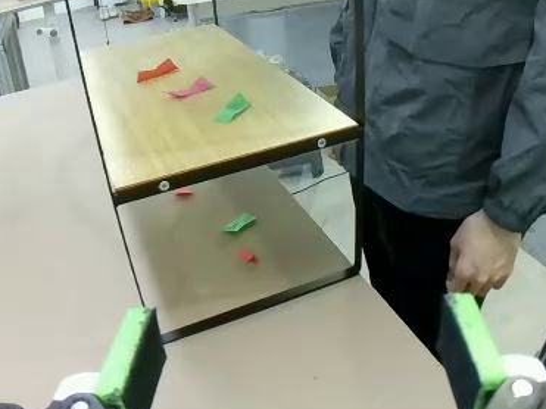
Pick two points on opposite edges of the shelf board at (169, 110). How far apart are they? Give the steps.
Real size ≈ 20.1 cm
Edge pixels: (96, 129), (294, 79)
Size in the image = √((294 - 96)² + (129 - 79)²) = 204 px
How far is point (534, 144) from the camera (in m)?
0.456
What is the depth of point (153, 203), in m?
0.645
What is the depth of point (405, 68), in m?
0.560
